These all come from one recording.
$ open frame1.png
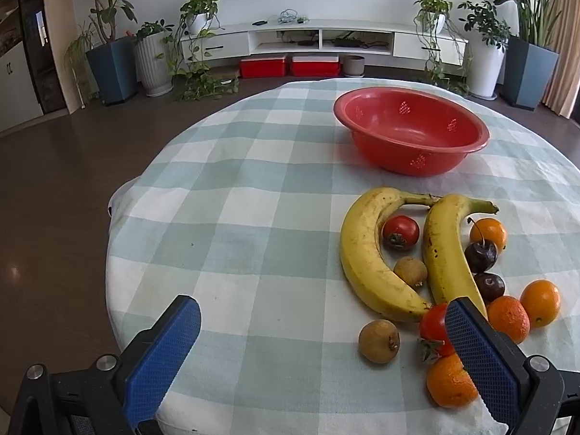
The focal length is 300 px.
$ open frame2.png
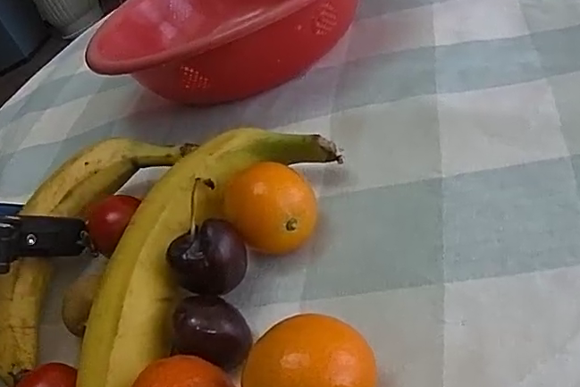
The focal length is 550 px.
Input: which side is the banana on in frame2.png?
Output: left
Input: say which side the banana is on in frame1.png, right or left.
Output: right
